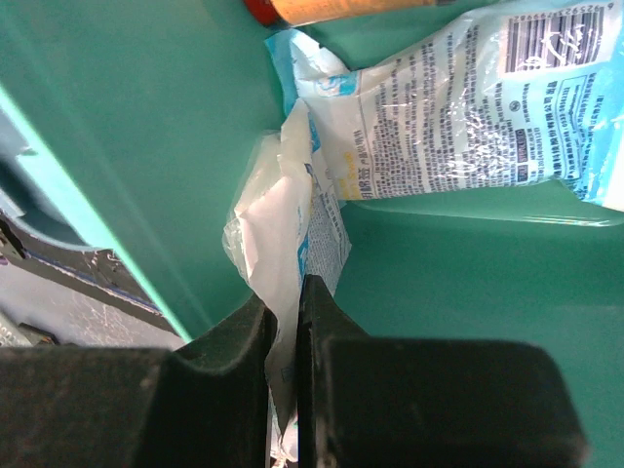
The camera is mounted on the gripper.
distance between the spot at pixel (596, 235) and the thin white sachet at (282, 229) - 15.2 cm
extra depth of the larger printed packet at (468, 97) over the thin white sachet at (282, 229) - 2.4 cm
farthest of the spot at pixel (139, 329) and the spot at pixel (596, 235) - the spot at pixel (139, 329)
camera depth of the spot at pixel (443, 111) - 14.3 cm
